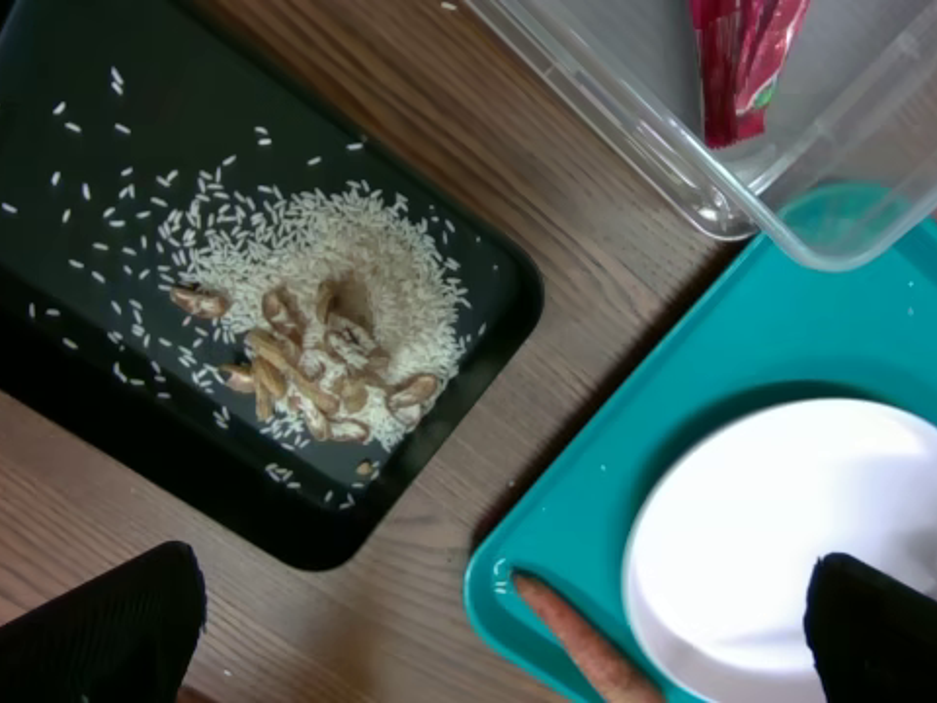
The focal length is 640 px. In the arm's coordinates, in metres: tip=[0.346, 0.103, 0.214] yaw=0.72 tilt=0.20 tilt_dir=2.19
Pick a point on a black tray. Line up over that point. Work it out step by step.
Black tray: pixel (203, 90)
Where the gripper would land: (497, 306)
Offset right in the image ≈ -0.130 m
Offset up in the image ≈ 0.096 m
Image right, in the arm's axes = (cos(yaw), sin(yaw)) = (cos(0.72), sin(0.72)) = (0.752, 0.659)
Image up, in the arm's axes = (-sin(yaw), cos(yaw)) = (-0.659, 0.752)
Move = offset right * image right + offset up * image up = -0.130 * (0.752, 0.659) + 0.096 * (-0.659, 0.752) = (-0.161, -0.013) m
New position = tip + move = (0.346, 0.103) + (-0.161, -0.013) = (0.185, 0.090) m
Length of the move = sqrt((-0.161)^2 + (-0.013)^2) = 0.162 m
Lined up before moving (within 0.02 m)? 0.162 >= 0.02, so no
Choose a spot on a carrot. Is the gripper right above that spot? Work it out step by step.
Carrot: pixel (598, 657)
Where the gripper would land: (497, 306)
Offset right in the image ≈ 0.055 m
Offset up in the image ≈ -0.188 m
Image right, in the arm's axes = (cos(yaw), sin(yaw)) = (cos(0.72), sin(0.72)) = (0.752, 0.659)
Image up, in the arm's axes = (-sin(yaw), cos(yaw)) = (-0.659, 0.752)
Move = offset right * image right + offset up * image up = 0.055 * (0.752, 0.659) + (-0.188) * (-0.659, 0.752) = (0.165, -0.105) m
New position = tip + move = (0.346, 0.103) + (0.165, -0.105) = (0.511, -0.002) m
Length of the move = sqrt(0.165^2 + (-0.105)^2) = 0.196 m
Lined up (within 0.02 m)? 0.196 >= 0.02, so no
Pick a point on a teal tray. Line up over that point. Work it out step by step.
Teal tray: pixel (906, 332)
Where the gripper would land: (497, 306)
Offset right in the image ≈ 0.201 m
Offset up in the image ≈ -0.011 m
Image right, in the arm's axes = (cos(yaw), sin(yaw)) = (cos(0.72), sin(0.72)) = (0.752, 0.659)
Image up, in the arm's axes = (-sin(yaw), cos(yaw)) = (-0.659, 0.752)
Move = offset right * image right + offset up * image up = 0.201 * (0.752, 0.659) + (-0.011) * (-0.659, 0.752) = (0.158, 0.124) m
New position = tip + move = (0.346, 0.103) + (0.158, 0.124) = (0.504, 0.227) m
Length of the move = sqrt(0.158^2 + 0.124^2) = 0.201 m
Lined up before moving (within 0.02 m)? 0.201 >= 0.02, so no
